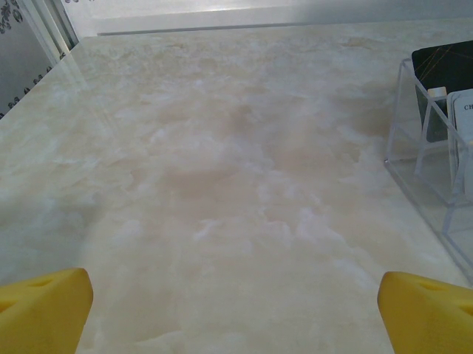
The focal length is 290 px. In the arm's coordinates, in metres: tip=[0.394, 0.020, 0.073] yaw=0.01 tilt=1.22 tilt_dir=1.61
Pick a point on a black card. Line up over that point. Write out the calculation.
Black card: at (444, 66)
Spot straight below the gripper: (240, 339)
Gap right in the image ≈ 0.122 m
Gap up in the image ≈ 0.125 m
Image right, in the arm's axes = (cos(yaw), sin(yaw)) = (cos(0.01), sin(0.01)) = (1.000, 0.010)
Image up, in the arm's axes = (-sin(yaw), cos(yaw)) = (-0.010, 1.000)
Move = gap right * image right + gap up * image up = 0.122 * (1.000, 0.010) + 0.125 * (-0.010, 1.000) = (0.121, 0.126) m
New position = tip + move = (0.394, 0.020) + (0.121, 0.126) = (0.515, 0.146) m
Distance to move = sqrt(0.121^2 + 0.126^2) = 0.175 m
Lined up to begin with (within 0.02 m)? 0.175 >= 0.02, so no
